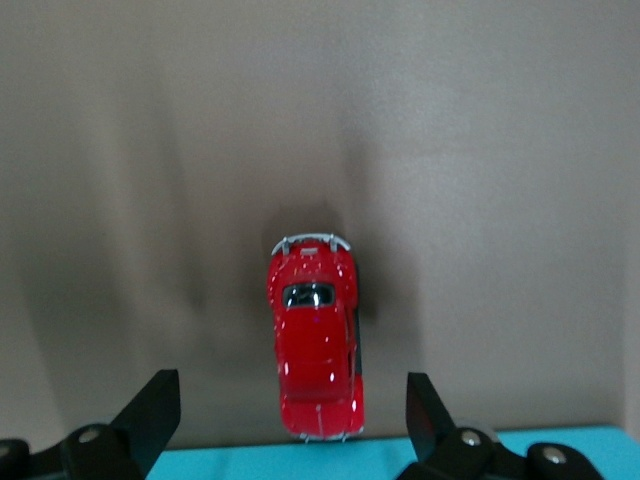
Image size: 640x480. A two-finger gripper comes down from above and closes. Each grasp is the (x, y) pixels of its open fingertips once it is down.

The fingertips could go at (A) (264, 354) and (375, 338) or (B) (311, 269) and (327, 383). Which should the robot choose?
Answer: A

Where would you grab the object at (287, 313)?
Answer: [[264, 332], [375, 328]]

